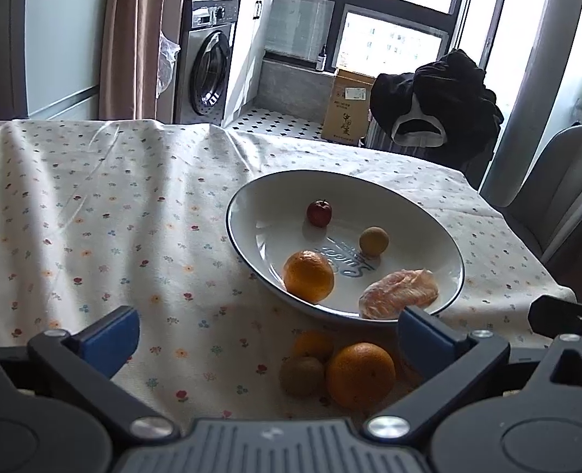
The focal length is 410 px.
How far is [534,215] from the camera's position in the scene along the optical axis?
1.159m

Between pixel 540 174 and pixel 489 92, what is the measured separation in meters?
0.326

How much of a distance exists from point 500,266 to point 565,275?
0.832m

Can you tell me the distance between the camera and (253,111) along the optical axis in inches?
109.06

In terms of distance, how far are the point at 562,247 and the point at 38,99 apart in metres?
1.395

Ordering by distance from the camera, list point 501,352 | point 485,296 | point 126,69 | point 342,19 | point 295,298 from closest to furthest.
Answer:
point 501,352 → point 295,298 → point 485,296 → point 126,69 → point 342,19

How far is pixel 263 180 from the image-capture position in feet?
1.239

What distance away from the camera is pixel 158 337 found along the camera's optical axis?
255 millimetres

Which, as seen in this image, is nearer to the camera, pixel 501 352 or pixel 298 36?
pixel 501 352

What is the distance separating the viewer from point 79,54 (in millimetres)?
950

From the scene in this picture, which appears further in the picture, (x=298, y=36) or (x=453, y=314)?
(x=298, y=36)

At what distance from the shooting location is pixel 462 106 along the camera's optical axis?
45.11 inches

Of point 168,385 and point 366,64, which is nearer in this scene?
point 168,385

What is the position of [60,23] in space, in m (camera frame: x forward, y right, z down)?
(0.824, -0.599, -0.552)

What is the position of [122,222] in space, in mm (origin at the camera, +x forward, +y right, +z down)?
(343, -151, -12)

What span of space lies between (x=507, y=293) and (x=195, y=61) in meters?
1.669

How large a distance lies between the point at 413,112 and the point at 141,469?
1.314 m

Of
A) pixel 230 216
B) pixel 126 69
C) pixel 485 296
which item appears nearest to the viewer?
pixel 230 216

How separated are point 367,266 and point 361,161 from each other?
0.246m

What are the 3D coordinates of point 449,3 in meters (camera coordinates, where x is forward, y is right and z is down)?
(2.297, 1.116, -1.579)

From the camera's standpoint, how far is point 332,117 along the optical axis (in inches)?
99.05

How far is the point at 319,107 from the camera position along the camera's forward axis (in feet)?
9.084

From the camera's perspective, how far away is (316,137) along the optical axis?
2.533m
